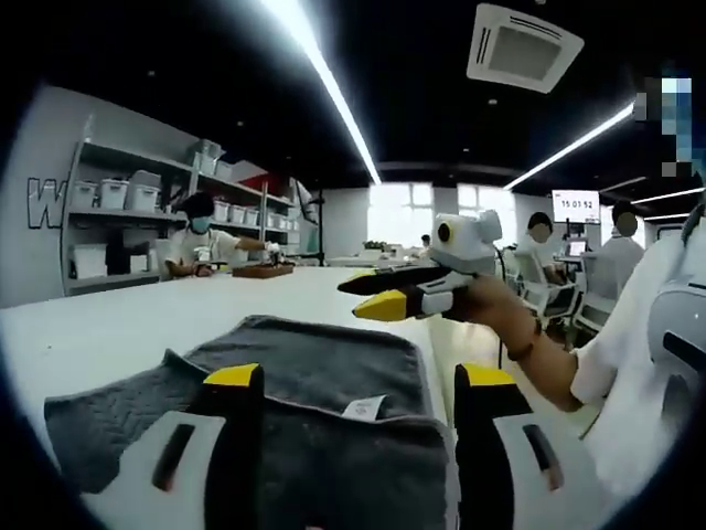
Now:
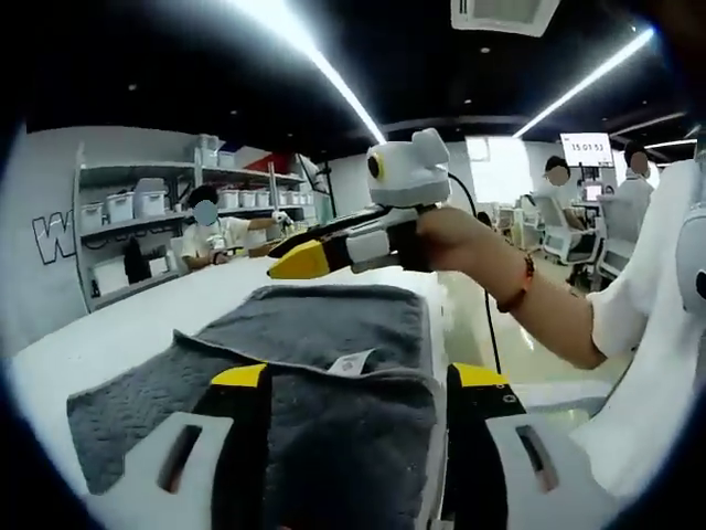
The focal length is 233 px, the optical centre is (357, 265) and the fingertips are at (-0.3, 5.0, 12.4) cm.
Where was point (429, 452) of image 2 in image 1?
[445, 485]
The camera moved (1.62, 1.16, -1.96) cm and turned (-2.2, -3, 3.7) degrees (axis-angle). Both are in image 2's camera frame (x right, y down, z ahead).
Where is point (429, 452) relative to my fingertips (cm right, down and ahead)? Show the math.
Match in image 1: (445, 485)
Lens distortion: too large to triangulate
Depth by eye: about 13.3 cm
Right of the camera: about 5.7 cm
Down from the camera: about 14.7 cm
From the fingertips = (right, down, depth) - fingertips = (5.7, 14.7, 13.3) - (-0.3, 5.0, 12.4) = (6.0, 9.7, 0.9) cm
If I closed now, would that point be between the fingertips? no
